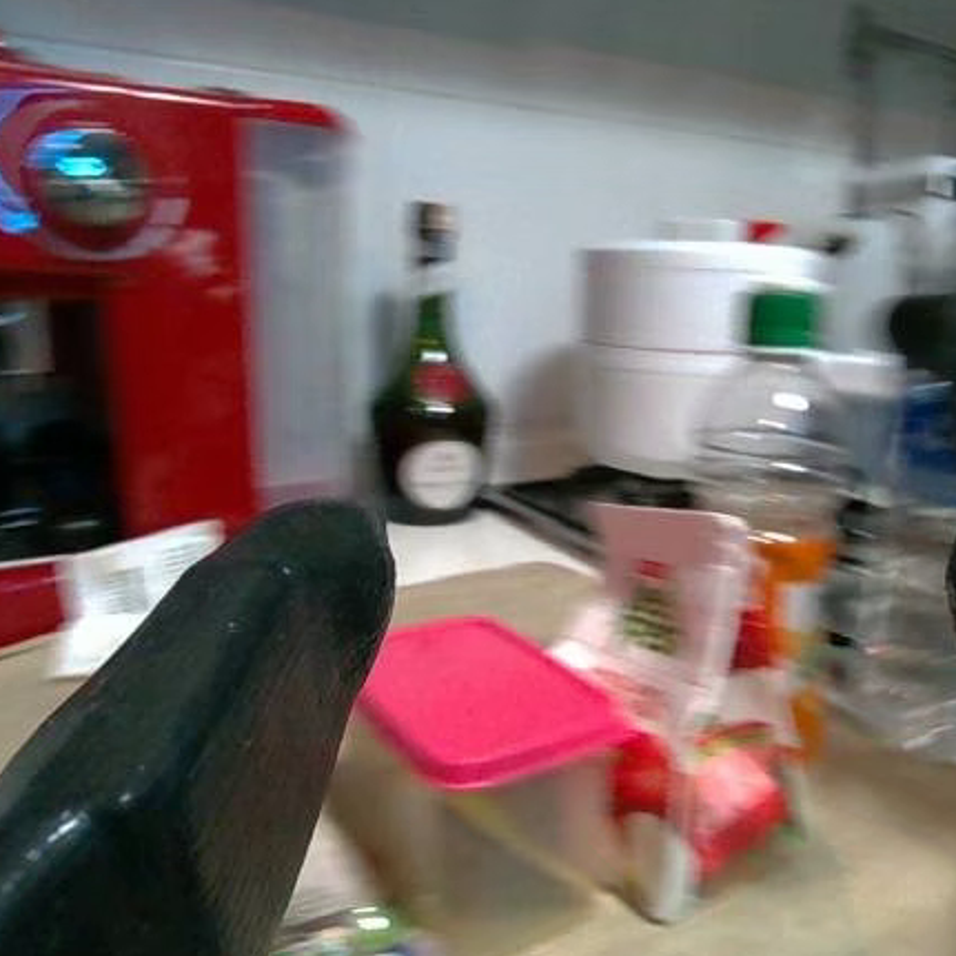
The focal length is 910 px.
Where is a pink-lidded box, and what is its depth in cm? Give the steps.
Position in the image: (471, 770)
Edges: (383, 888), (577, 675)
Apparent size = √((577 − 383)² + (888 − 675)²) = 288 px
Real size ≈ 7.9 cm
Distance = focal length × real size ÷ apparent size = 910 × 7.9 ÷ 288 = 25.0 cm
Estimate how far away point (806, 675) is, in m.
0.332
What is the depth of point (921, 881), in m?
0.285
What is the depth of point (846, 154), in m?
0.980
